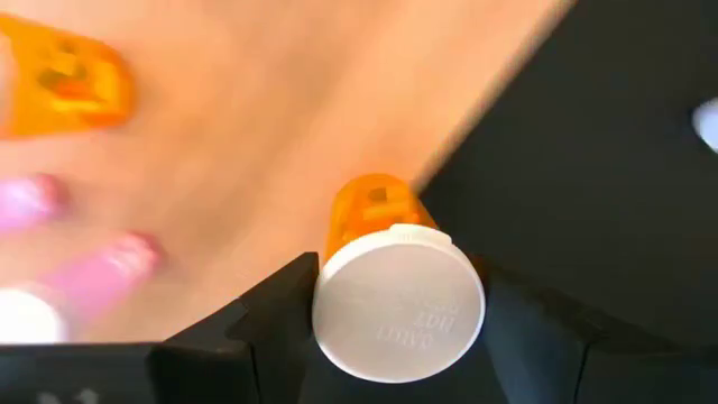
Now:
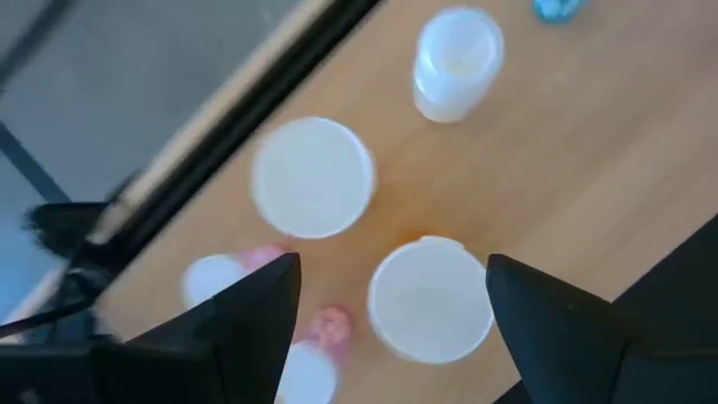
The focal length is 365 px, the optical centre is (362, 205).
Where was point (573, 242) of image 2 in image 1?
[370, 106]
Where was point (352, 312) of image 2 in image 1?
[151, 233]
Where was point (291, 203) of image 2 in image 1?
out of view
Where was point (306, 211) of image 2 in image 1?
out of view
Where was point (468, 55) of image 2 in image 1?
out of view
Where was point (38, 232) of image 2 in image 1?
out of view
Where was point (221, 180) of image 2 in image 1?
out of view
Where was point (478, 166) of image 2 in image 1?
[240, 31]
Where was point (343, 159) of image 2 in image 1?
out of view
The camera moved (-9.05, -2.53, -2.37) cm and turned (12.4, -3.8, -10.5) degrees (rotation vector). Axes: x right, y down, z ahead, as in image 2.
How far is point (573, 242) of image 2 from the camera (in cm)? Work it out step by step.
In image 1: (370, 106)
Lens distortion: small
With the camera's turn undone = (370, 106) rotated by (-12.4, 3.8, 10.5) degrees = (404, 192)
Shift in x = 404 - 573 = -169 px
Pixels from centre = 404 - 362 = 42 px
Depth = (focal length × move right - pixels from centre × move ahead) / shift = (365 × (-9.05) - 42 × (-2.37)) / (-169) = (-3303.25 - (-99.54)) / (-169) = -3203.71 / (-169) = 19.0 cm
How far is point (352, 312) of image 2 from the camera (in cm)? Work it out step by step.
In image 1: (151, 233)
Lens distortion: small
With the camera's turn undone = (151, 233) rotated by (-12.4, 3.8, 10.5) degrees = (168, 275)
Shift in x = 168 - 352 = -184 px
Pixels from centre = 168 - 362 = -194 px
Depth = (focal length × move right - pixels from centre × move ahead) / shift = (365 × (-9.05) - (-194) × (-2.37)) / (-184) = (-3303.25 - 459.78) / (-184) = -3763.03 / (-184) = 20.5 cm
